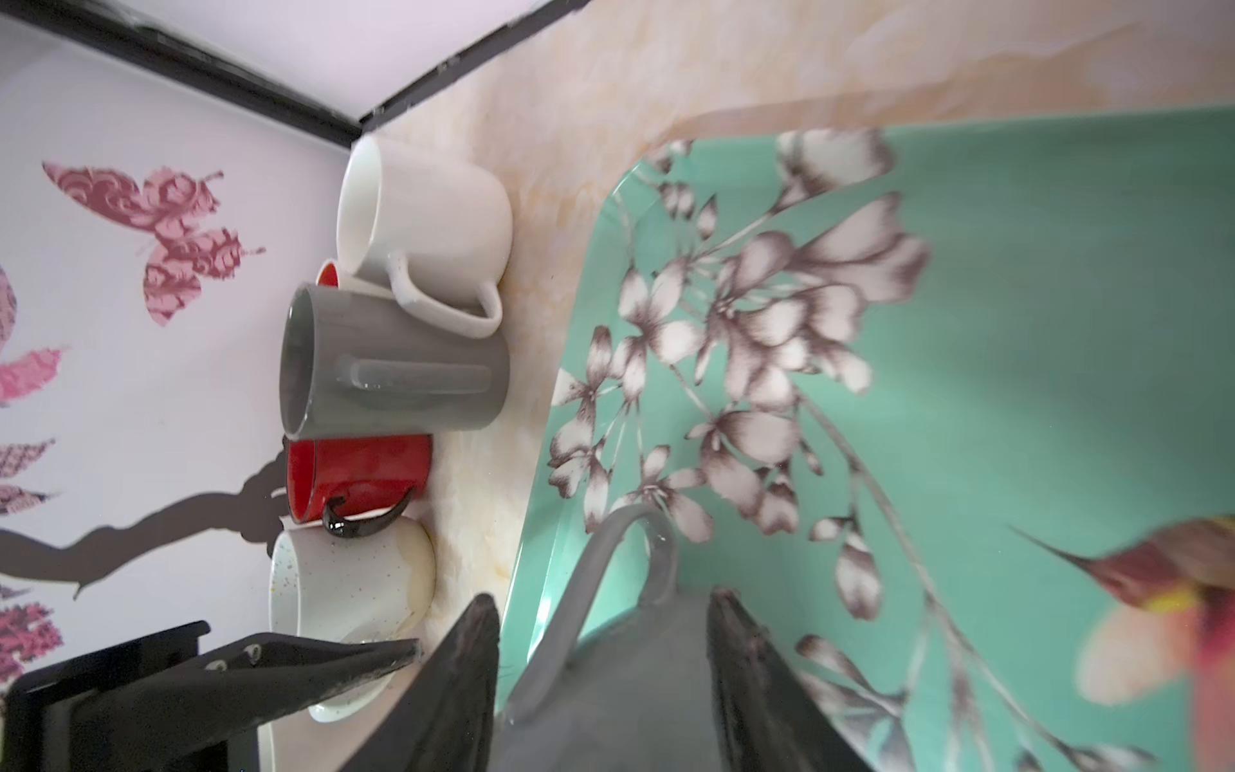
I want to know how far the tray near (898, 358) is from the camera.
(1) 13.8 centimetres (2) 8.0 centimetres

1

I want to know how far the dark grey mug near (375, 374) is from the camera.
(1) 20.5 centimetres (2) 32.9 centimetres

1

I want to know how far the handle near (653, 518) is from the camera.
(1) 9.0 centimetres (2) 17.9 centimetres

2

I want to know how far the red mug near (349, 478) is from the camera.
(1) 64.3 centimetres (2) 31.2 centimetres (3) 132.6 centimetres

2

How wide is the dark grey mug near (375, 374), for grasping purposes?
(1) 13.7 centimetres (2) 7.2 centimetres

2

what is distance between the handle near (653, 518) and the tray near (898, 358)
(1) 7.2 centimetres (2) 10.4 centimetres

2

